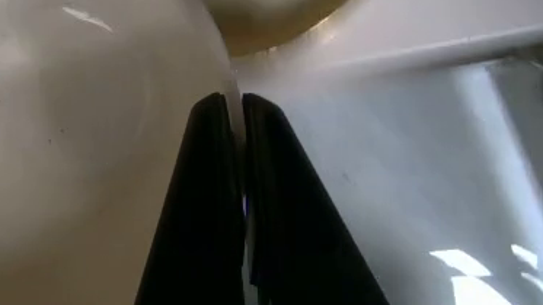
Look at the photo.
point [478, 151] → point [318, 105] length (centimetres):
18.0
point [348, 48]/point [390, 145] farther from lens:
point [390, 145]
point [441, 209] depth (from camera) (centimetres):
57.8
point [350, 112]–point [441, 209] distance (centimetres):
14.9
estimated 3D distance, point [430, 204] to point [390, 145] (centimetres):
7.9
